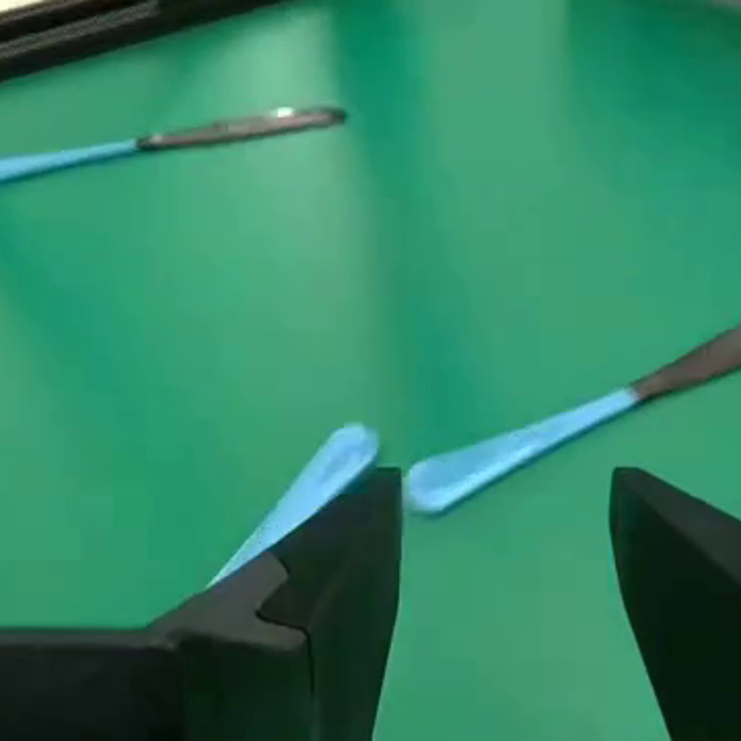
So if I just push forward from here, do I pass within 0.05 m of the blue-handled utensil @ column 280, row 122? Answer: no
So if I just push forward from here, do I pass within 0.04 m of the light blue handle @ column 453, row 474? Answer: no
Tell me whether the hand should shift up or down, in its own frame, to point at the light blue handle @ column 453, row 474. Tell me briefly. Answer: You'd move down.
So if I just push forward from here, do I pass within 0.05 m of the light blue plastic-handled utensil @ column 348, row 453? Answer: no
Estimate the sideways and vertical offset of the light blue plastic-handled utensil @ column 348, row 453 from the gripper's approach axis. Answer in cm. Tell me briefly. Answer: Move 5.0 cm to the left and 7.0 cm down.
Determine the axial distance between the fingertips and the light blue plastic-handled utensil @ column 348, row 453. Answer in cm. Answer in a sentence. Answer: The along-axis distance from the fingertips to the light blue plastic-handled utensil @ column 348, row 453 works out to 14.7 cm.
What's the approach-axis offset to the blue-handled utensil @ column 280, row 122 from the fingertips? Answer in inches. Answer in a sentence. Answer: For the fingertips to be even with the blue-handled utensil @ column 280, row 122, the arm must advance 13.7 in.
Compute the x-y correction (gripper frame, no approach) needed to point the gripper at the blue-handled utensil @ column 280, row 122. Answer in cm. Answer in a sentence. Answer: Move the gripper 11.4 cm to the left and 5.7 cm up.
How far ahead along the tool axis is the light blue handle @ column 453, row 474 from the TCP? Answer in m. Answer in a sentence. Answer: In the pointing direction, the distance still to close between the jaws and the light blue handle @ column 453, row 474 is 0.137 m.
